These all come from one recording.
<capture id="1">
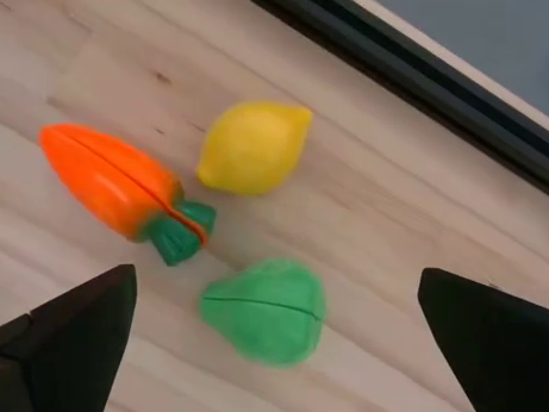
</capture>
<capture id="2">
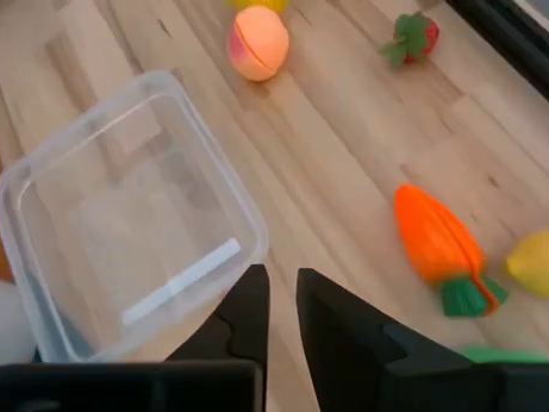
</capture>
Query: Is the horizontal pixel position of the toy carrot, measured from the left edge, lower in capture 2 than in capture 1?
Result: no
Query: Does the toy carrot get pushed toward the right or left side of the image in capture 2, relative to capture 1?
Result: right
